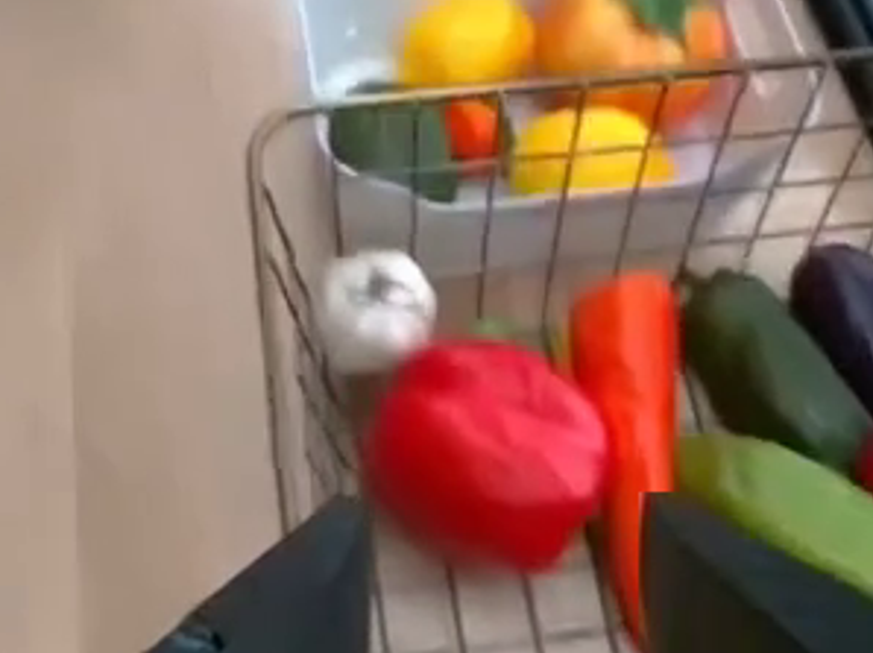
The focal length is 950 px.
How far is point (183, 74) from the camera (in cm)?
46.4
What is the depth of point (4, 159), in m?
0.440
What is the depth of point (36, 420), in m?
0.387
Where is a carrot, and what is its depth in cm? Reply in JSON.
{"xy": [622, 326], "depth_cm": 35.6}
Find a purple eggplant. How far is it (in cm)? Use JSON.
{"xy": [851, 303], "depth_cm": 37.7}
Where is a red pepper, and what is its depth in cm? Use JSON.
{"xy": [484, 446], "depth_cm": 31.1}
